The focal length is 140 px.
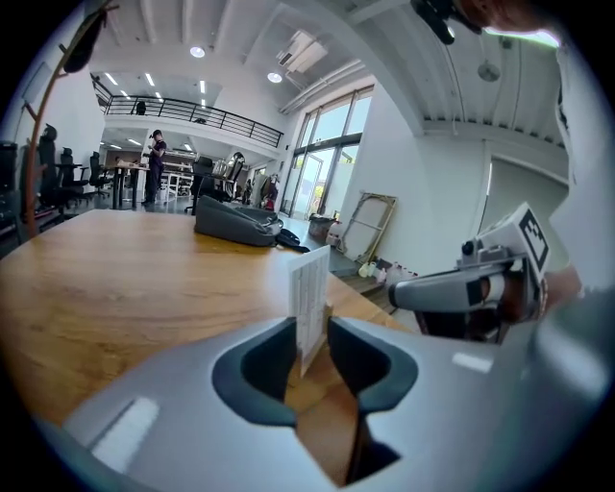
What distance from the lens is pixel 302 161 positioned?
4584mm

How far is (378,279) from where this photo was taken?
6.470ft

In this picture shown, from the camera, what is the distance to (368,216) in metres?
2.369

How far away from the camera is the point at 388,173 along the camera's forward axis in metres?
2.139

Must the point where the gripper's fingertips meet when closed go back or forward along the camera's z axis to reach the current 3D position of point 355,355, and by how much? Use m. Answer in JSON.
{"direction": "back", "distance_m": 0.041}

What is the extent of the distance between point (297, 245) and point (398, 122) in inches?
121.49

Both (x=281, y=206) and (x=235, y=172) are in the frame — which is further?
(x=281, y=206)

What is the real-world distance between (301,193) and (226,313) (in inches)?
192.33

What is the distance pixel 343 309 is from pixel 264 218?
0.616m

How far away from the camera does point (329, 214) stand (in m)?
3.596

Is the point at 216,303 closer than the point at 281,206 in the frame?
Yes

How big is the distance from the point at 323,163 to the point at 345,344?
15.400 ft

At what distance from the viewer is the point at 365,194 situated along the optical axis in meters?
2.466

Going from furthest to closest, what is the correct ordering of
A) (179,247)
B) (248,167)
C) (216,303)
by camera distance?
(248,167)
(179,247)
(216,303)

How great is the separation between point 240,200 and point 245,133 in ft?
8.746

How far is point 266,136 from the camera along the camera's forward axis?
4.909 meters

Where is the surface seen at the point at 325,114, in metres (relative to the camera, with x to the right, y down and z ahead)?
(0.499, -4.375, 3.817)

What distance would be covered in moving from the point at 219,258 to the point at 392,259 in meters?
2.294

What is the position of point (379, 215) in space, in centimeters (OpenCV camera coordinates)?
(112.4, -50.5, 221.2)

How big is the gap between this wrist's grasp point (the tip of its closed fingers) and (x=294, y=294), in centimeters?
2.6

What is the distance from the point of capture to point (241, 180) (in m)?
5.780

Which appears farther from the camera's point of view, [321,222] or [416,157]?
[321,222]

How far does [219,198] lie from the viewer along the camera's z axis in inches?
82.27

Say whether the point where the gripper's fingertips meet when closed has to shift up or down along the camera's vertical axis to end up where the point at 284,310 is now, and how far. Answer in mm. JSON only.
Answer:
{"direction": "down", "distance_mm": 59}

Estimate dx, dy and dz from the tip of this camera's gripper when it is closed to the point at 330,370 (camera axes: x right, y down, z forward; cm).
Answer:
(1.8, 10.7, 4.4)

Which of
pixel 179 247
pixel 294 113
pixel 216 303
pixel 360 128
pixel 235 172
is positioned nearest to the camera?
pixel 216 303

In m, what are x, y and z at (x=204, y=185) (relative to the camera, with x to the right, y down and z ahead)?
(-1.633, -0.937, 1.851)
